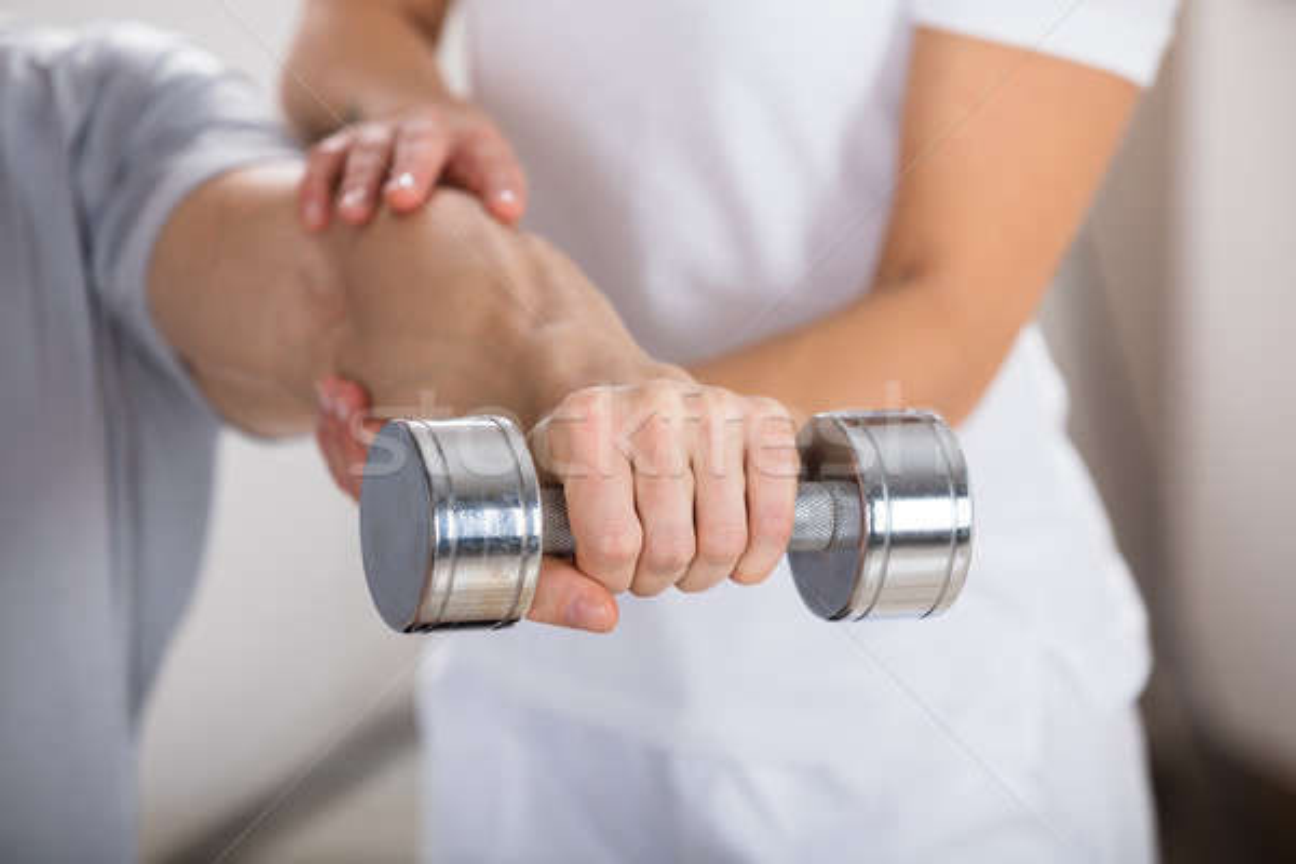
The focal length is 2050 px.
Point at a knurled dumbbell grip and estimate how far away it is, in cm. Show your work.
Position in the image: (808, 523)
Opposite edges: (545, 523), (858, 515)
Apparent span = √((858 − 545)² + (523 − 515)²) = 313 px
True span ≈ 10.9 cm
Distance from the camera = focal length × true span ÷ apparent span = 2050 × 10.9 ÷ 313 = 71.4 cm
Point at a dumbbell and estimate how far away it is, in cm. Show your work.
Position in the image: (508, 519)
Opposite edges: (361, 523), (970, 515)
Apparent span = √((970 − 361)² + (523 − 515)²) = 609 px
True span ≈ 20.9 cm
Distance from the camera = focal length × true span ÷ apparent span = 2050 × 20.9 ÷ 609 = 70.4 cm
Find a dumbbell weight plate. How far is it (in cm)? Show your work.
Position in the image: (450, 523)
Opposite edges: (450, 422), (450, 625)
Apparent span = 625 − 422 = 203 px
True span ≈ 6.7 cm
Distance from the camera = focal length × true span ÷ apparent span = 2050 × 6.7 ÷ 203 = 67.7 cm
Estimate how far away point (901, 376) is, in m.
0.867
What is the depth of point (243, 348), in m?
1.039
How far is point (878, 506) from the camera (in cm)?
70.8
